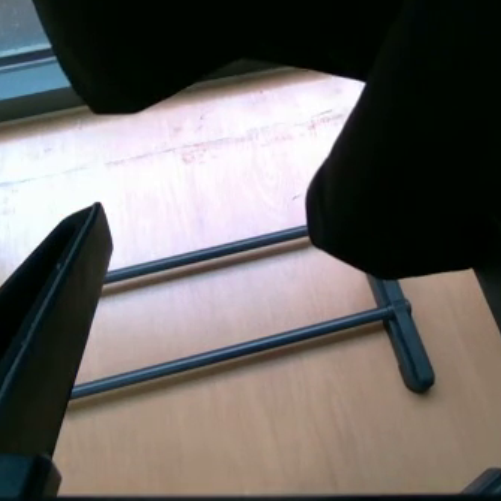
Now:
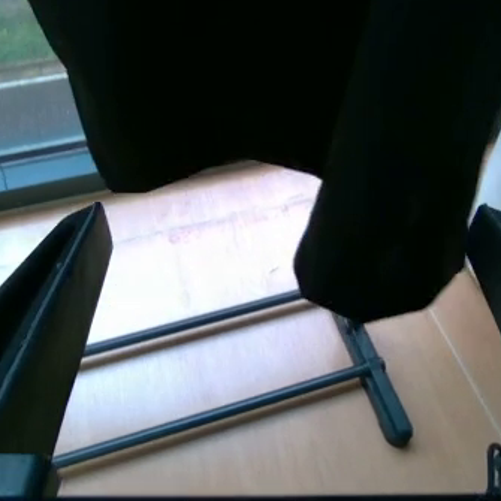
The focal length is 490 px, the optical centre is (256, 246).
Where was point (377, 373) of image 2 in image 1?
[402, 316]
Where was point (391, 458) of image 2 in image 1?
[409, 403]
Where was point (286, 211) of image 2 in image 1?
[313, 129]
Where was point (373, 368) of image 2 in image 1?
[397, 311]
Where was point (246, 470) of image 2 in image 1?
[258, 408]
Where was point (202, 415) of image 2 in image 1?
[214, 351]
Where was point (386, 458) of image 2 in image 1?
[405, 403]
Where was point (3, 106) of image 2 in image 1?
out of view
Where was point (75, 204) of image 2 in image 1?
[79, 116]
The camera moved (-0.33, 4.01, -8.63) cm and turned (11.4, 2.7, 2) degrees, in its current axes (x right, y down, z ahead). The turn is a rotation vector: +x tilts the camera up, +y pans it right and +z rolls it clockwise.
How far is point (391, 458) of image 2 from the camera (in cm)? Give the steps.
Same point in image 1: (409, 403)
Lens distortion: small
Without the rotation = (409, 403) rotated by (-11.4, -2.7, -2) degrees = (404, 510)
Disparity in y = 510 − 458 = 52 px
Pixels from centre = 510 − 246 = 264 px
Depth = (focal length × move down − pixels from centre × move ahead) ÷ disparity = (490 × 4.01 − 264 × (-8.63)) ÷ 52 = (1964.9 − (-2278.32)) ÷ 52 = 4243.22 ÷ 52 = 81.6 cm
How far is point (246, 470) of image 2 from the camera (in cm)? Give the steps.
Same point in image 1: (258, 408)
Lens distortion: small
Without the rotation = (258, 408) rotated by (-11.4, -2.7, -2) degrees = (242, 526)
Disparity in y = 526 − 470 = 56 px
Pixels from centre = 526 − 246 = 280 px
Depth = (focal length × move down − pixels from centre × move ahead) ÷ disparity = (490 × 4.01 − 280 × (-8.63)) ÷ 56 = (1964.9 − (-2416.4)) ÷ 56 = 4381.3 ÷ 56 = 78.2 cm
